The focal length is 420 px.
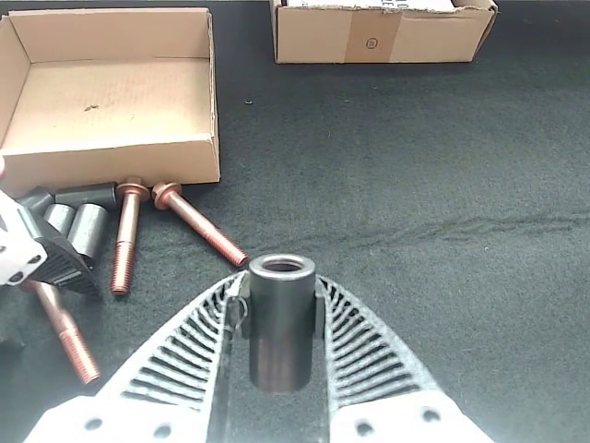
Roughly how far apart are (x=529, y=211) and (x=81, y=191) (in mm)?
302

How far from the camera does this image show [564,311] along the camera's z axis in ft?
0.81

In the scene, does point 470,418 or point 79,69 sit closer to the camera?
point 470,418

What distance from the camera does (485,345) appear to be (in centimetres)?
23.4

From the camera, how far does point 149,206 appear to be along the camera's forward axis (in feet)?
0.95

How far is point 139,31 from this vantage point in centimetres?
36.8

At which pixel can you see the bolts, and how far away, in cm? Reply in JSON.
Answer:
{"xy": [124, 235], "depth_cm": 26.2}

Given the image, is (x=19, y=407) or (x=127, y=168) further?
(x=127, y=168)

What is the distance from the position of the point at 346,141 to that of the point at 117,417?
284 millimetres

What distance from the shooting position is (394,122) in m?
0.35

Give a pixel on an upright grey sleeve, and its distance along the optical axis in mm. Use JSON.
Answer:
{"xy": [281, 323], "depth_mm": 117}

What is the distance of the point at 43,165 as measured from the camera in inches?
10.14

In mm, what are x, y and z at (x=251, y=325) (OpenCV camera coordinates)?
(-12, 31, 122)

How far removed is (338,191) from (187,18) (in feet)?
0.68

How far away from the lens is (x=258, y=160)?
1.044 feet

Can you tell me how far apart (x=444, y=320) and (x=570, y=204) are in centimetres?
13.9

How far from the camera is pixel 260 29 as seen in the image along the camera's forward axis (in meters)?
0.43

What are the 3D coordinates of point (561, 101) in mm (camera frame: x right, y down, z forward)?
(235, -102, 367)
